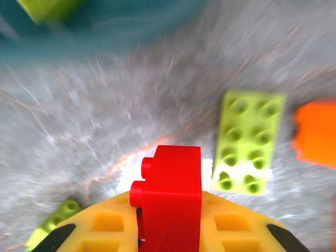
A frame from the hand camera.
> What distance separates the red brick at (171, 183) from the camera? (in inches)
Around 2.4 in.
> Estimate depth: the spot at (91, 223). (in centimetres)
Around 6.3 cm.
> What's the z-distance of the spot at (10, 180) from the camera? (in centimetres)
Around 16.4 cm.
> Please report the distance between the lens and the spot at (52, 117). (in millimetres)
Around 144 mm.
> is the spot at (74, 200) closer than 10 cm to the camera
No.
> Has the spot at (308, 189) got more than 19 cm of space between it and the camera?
No.
